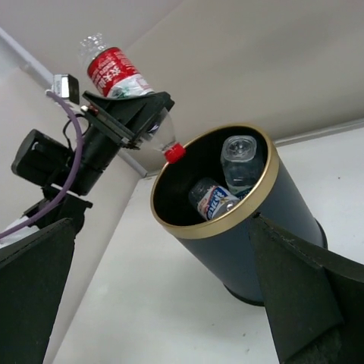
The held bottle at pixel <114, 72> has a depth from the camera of 43.4 cm.
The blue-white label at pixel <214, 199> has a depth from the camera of 49.8 cm.
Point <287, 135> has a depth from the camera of 84.7 cm.
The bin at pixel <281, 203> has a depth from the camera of 42.5 cm.
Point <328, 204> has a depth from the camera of 62.4 cm.
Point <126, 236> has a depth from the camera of 94.7 cm.
